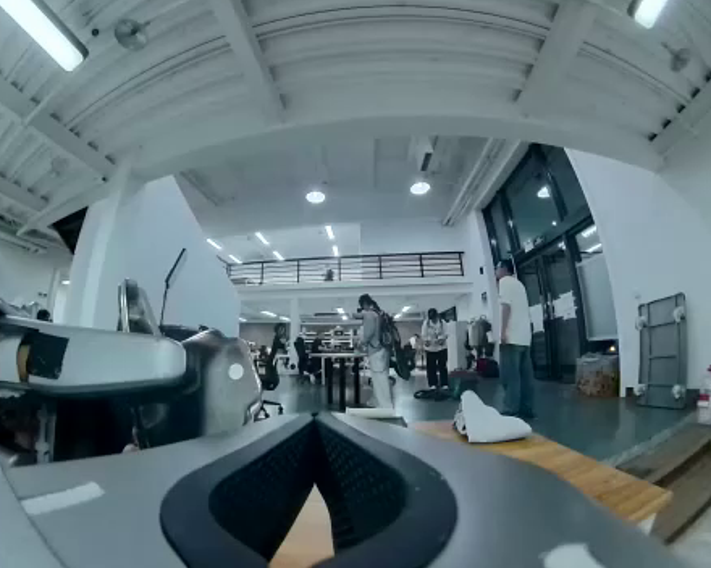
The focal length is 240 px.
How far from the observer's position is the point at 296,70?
138.6cm

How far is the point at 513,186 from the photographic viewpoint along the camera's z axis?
466.4 cm

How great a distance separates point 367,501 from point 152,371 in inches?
4.12

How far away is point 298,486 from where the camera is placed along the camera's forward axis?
0.260 feet

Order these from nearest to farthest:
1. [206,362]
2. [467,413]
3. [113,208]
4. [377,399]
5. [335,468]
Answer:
1. [335,468]
2. [206,362]
3. [467,413]
4. [113,208]
5. [377,399]

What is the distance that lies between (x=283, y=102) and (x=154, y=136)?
1212 mm

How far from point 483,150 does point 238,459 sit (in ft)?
18.70

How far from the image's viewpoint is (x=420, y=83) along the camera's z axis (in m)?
1.49

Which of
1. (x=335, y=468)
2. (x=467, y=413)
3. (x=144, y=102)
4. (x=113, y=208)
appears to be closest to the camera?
(x=335, y=468)

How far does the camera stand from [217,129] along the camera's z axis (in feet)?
4.95

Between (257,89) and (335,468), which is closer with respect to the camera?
(335,468)

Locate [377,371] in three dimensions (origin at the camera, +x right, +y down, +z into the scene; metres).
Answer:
(0.283, 1.068, 2.876)

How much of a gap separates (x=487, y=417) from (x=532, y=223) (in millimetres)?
4655

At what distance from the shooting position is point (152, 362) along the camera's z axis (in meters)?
0.09

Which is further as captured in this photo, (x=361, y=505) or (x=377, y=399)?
(x=377, y=399)

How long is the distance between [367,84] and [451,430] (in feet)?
7.19

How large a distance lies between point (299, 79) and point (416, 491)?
2.06 m

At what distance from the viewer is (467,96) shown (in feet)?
4.88

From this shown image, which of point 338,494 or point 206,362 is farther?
point 206,362

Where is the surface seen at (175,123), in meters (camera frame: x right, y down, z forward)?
(-1.418, -1.359, 1.462)

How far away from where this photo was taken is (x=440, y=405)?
311.3 centimetres

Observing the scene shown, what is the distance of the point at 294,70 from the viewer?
138.6 centimetres

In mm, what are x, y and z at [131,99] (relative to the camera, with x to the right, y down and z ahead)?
(-1643, -1481, 1134)
